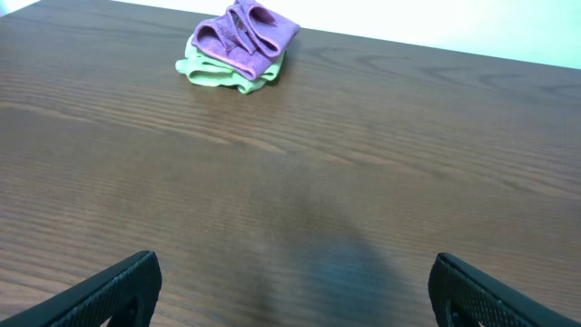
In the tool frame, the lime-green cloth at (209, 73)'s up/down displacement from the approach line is 1.1 centimeters up.
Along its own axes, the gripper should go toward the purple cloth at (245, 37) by 5.8 centimeters left and 5.2 centimeters up.
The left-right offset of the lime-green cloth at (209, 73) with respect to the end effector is 10.7 centimeters left.
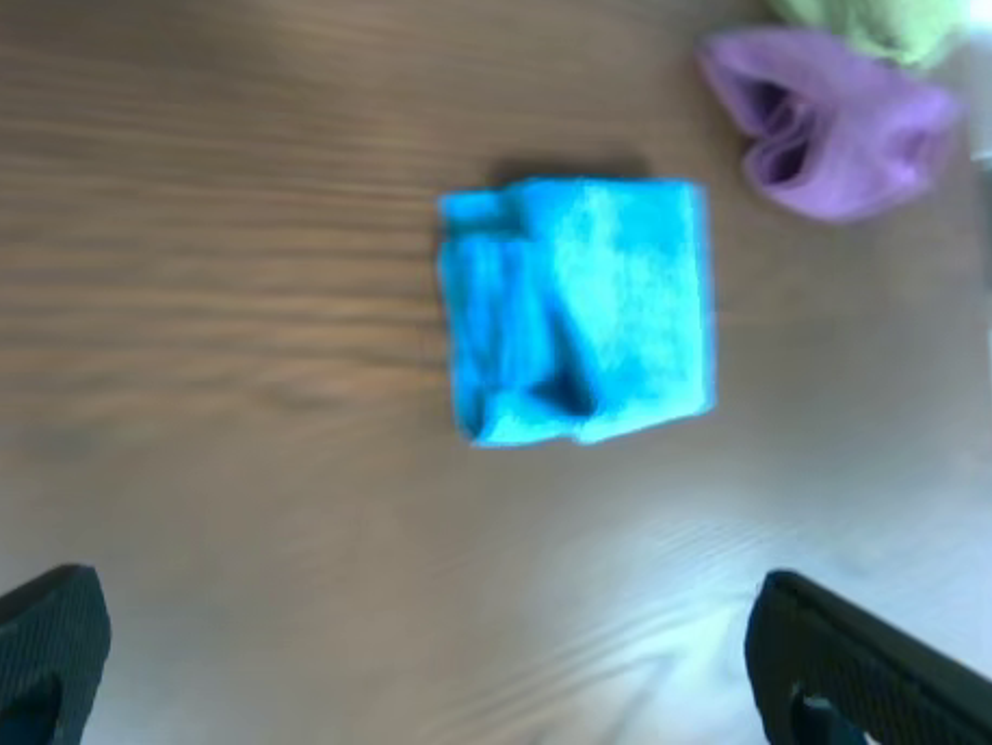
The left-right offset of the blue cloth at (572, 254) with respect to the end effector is 7.0 centimeters right.
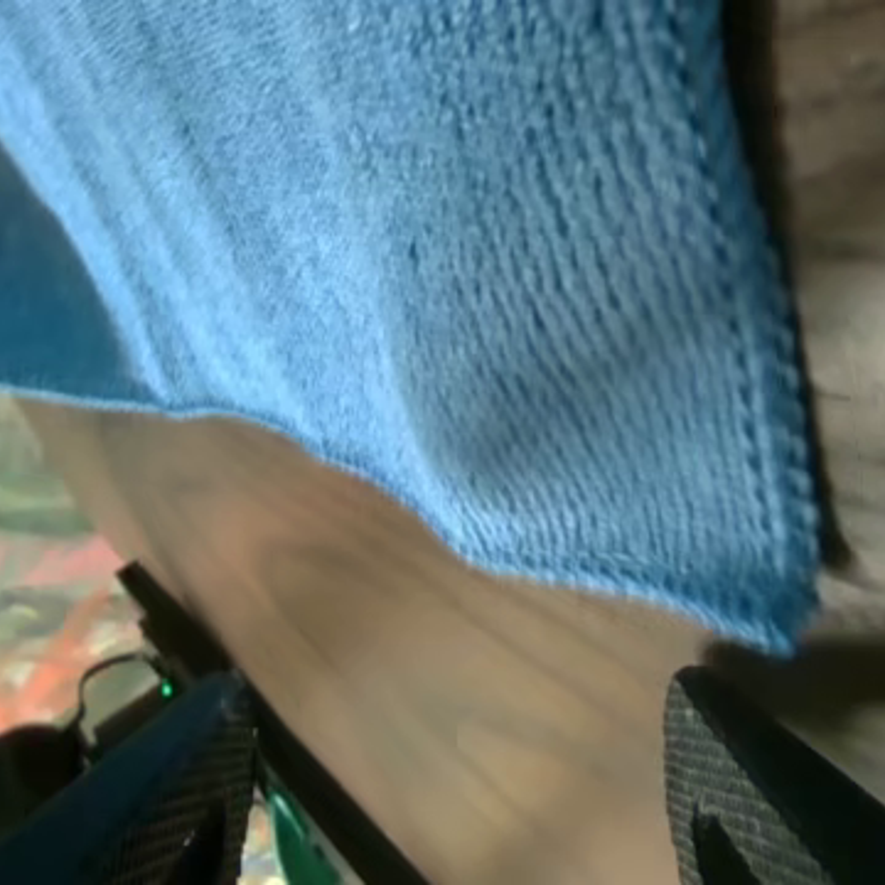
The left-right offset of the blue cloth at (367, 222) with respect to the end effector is 1.0 centimeters left.
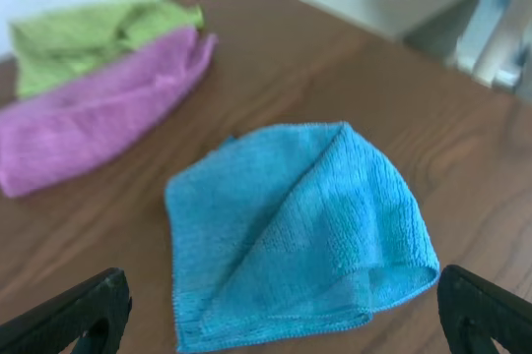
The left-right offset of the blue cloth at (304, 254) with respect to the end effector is 2.0 centimeters right.
